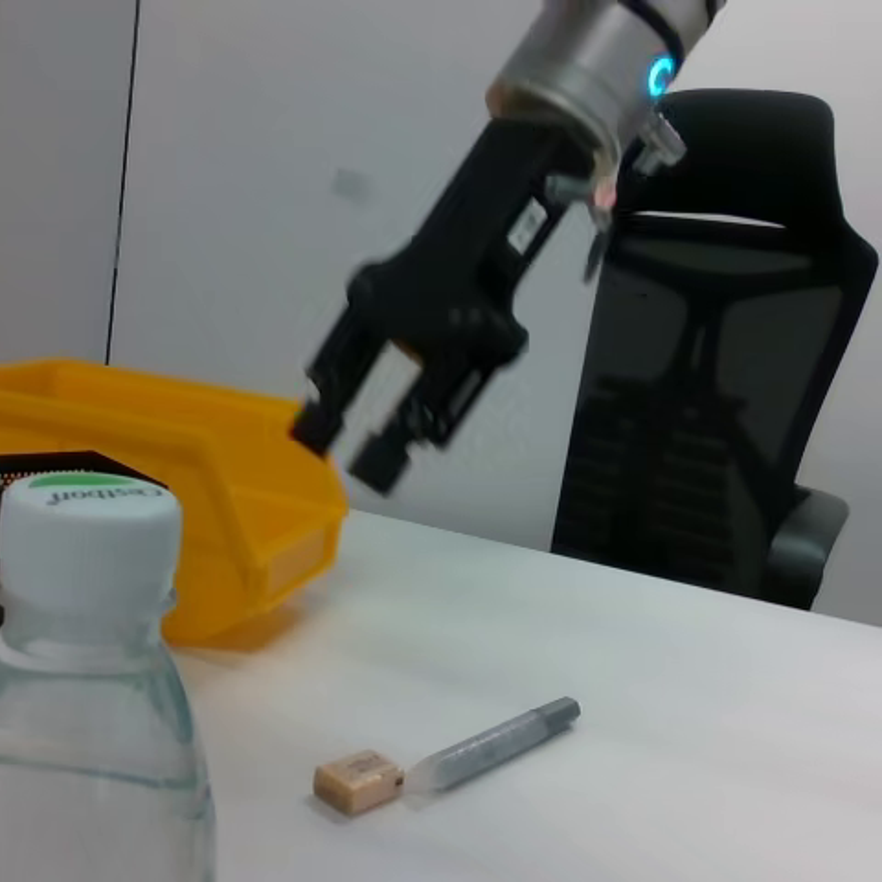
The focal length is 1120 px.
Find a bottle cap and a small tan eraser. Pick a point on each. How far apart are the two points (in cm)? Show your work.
Bottle cap: at (87, 542), depth ≈ 18.5 cm
Small tan eraser: at (361, 781), depth ≈ 44.7 cm
Difference in the image plane ≈ 13.4 cm
Depth difference = 44.7 - 18.5 = 26.2 cm
Distance = sqrt(difference in the image plane^2 + depth difference^2) = sqrt(13.4^2 + 26.2^2) = 29.4 cm
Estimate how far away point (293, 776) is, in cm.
46.9
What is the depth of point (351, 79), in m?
0.876
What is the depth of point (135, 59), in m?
0.917
